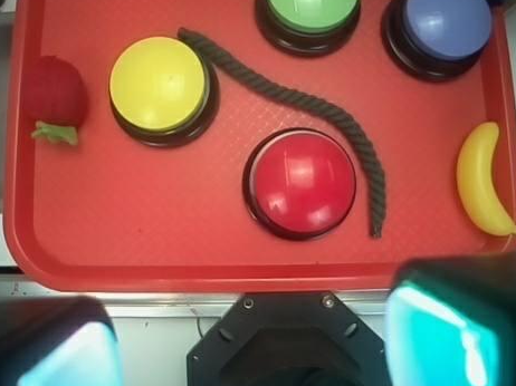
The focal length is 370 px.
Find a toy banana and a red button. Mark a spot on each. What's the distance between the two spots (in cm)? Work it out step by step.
Toy banana: at (486, 182), depth: about 26.3 cm
Red button: at (299, 182), depth: about 25.0 cm
Offset in the image plane: about 13.9 cm
Depth offset = 26.3 - 25.0 = 1.3 cm
Total distance = sqrt(offset in the image plane^2 + depth offset^2) = sqrt(13.9^2 + 1.3^2) = 14.0 cm
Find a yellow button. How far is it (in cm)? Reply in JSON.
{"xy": [160, 85], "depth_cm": 25.5}
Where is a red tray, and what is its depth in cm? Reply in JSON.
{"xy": [142, 237], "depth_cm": 28.0}
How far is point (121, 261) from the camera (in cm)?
27.9
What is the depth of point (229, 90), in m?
0.289
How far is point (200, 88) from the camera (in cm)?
25.8
